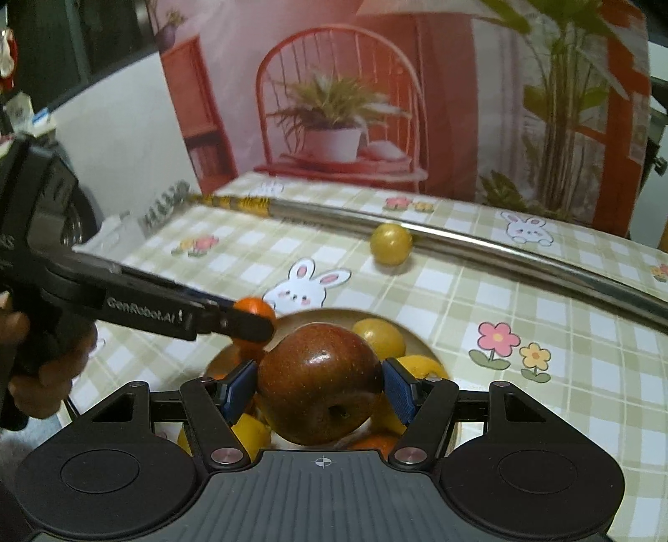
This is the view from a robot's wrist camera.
I want to know how far the surface at 201,441 is from the camera.
[A] 2.4 inches [B] 1.3 inches [C] 0.7 inches
=> [A] 2.4 inches
How far off is the surface at 199,213 from whoever took this picture?
[A] 22.2 inches [B] 45.5 inches [C] 10.9 inches [D] 5.3 inches
=> [A] 22.2 inches
Which is nearest the camera out of the surface at 394,101 and the surface at 198,445?
[A] the surface at 394,101 [B] the surface at 198,445
=> [B] the surface at 198,445
How far is the surface at 102,192 from where the picture was taken?
[A] 49.5 inches [B] 22.9 inches [C] 10.6 inches
=> [A] 49.5 inches
